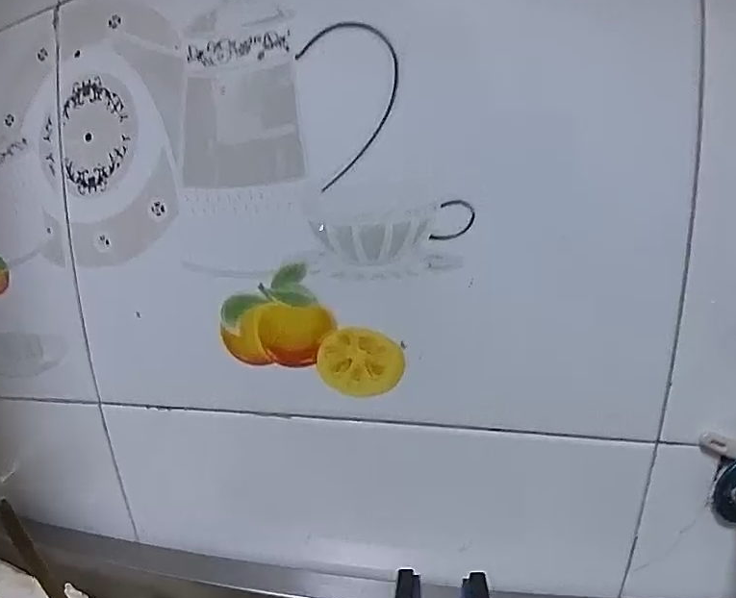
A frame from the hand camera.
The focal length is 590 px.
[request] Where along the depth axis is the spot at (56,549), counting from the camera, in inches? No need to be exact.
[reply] 14 inches
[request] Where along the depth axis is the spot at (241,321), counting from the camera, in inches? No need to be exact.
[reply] 12 inches
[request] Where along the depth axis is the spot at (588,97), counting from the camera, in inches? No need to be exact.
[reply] 9 inches
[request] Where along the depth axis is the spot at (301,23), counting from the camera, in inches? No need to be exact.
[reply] 10 inches
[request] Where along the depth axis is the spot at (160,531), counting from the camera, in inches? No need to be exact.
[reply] 15 inches
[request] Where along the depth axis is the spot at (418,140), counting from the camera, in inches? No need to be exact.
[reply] 10 inches
